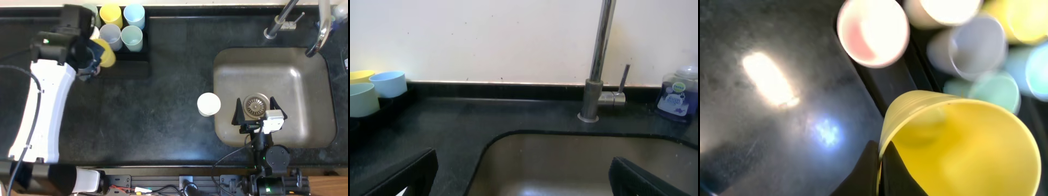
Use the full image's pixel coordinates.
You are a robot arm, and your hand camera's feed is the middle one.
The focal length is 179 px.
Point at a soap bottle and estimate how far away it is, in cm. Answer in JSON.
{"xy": [678, 95], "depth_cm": 44.6}
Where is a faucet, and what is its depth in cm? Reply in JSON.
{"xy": [600, 60], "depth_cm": 39.4}
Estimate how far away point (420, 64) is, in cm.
53.3
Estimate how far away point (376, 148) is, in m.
0.35
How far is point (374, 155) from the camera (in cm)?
33.5
